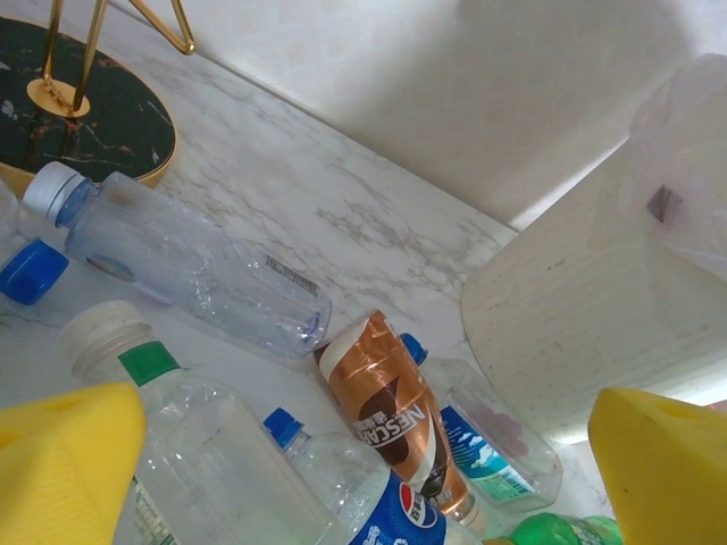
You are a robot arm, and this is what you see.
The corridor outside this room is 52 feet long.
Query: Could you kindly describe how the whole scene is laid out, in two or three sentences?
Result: Loose items are scattered from the left side across to the lower middle, some of them close together. A large whitish container with a thin liner stands on the right, and a round dark base with gold-coloured legs is at the upper left. A pale wall runs along the back.
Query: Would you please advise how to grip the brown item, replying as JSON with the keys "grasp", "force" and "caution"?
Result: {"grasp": "close the fingers across the middle of its body", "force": "gentle but firm", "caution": "other items lie right beside it, so avoid pushing them"}
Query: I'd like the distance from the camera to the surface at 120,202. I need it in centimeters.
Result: 24.1 centimeters.
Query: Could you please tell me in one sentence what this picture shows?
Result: Several plastic bottles lie on a marble-patterned surface beside a whitish bin, with two yellow gripper fingers at the lower edges of the view.
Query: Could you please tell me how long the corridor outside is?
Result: 52 feet
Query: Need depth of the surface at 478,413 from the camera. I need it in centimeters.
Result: 32.7 centimeters.
